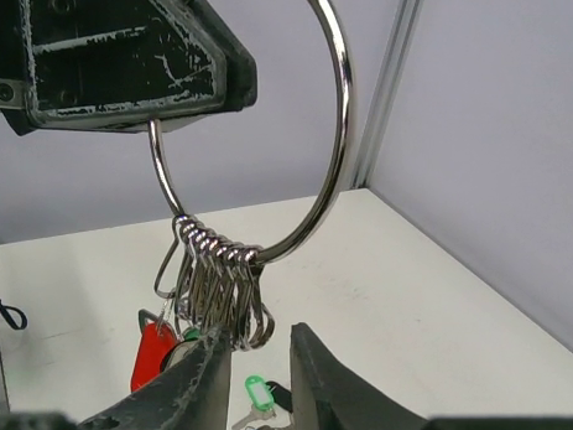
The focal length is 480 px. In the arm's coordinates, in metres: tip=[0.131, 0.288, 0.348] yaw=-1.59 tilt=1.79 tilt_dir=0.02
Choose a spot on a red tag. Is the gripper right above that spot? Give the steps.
Red tag: pixel (157, 343)
Spot straight below the gripper: below the image
Error right in the image: about -0.037 m
Error up in the image: about 0.026 m
Image right, in the arm's axes = (cos(yaw), sin(yaw)) = (cos(-1.59), sin(-1.59)) = (-0.019, -1.000)
Image up, in the arm's axes = (-sin(yaw), cos(yaw)) = (1.000, -0.019)
Move = error right * image right + error up * image up = -0.037 * (-0.019, -1.000) + 0.026 * (1.000, -0.019) = (0.027, 0.037) m
Goal = tip + move = (0.131, 0.288) + (0.027, 0.037) = (0.158, 0.325) m
Length of the move = sqrt(0.027^2 + 0.037^2) = 0.046 m
Lined up (within 0.02 m)? 0.046 >= 0.02, so no
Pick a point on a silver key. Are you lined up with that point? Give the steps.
Silver key: pixel (256, 415)
Spot straight below the gripper: below the image
Error right in the image: about 0.035 m
Error up in the image: about 0.216 m
Image right, in the arm's axes = (cos(yaw), sin(yaw)) = (cos(-1.59), sin(-1.59)) = (-0.019, -1.000)
Image up, in the arm's axes = (-sin(yaw), cos(yaw)) = (1.000, -0.019)
Move = error right * image right + error up * image up = 0.035 * (-0.019, -1.000) + 0.216 * (1.000, -0.019) = (0.215, -0.039) m
Goal = tip + move = (0.131, 0.288) + (0.215, -0.039) = (0.346, 0.249) m
Length of the move = sqrt(0.215^2 + (-0.039)^2) = 0.219 m
Lined up (within 0.02 m)? 0.219 >= 0.02, so no
